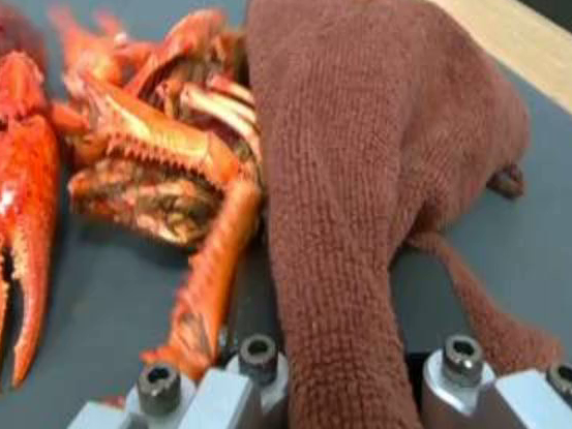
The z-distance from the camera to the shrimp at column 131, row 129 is 6.0 inches.
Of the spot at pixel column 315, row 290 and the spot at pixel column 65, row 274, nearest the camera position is the spot at pixel column 315, row 290.
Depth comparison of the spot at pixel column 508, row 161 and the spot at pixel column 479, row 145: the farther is the spot at pixel column 508, row 161.
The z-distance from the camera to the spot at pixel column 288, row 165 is 4.5 inches.
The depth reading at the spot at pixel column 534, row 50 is 12.1 inches.
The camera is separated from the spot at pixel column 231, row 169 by 5.7 inches.
